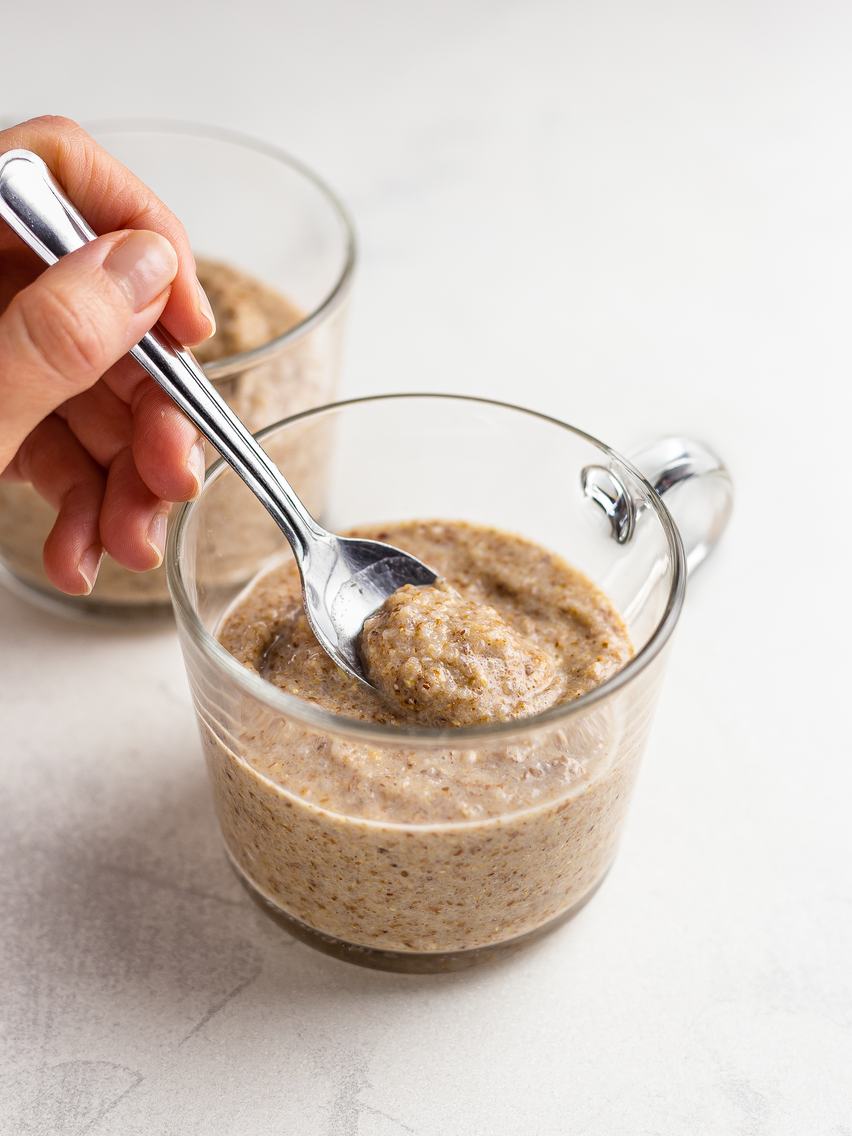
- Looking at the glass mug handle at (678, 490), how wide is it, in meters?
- approx. 0.027 m
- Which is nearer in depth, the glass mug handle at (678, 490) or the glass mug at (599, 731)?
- the glass mug
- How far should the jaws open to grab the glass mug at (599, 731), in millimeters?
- approx. 90 mm
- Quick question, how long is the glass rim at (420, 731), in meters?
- approx. 0.081 m
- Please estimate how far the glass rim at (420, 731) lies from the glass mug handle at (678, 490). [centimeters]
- approx. 9.1 cm
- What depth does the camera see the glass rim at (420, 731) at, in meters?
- approx. 0.286 m
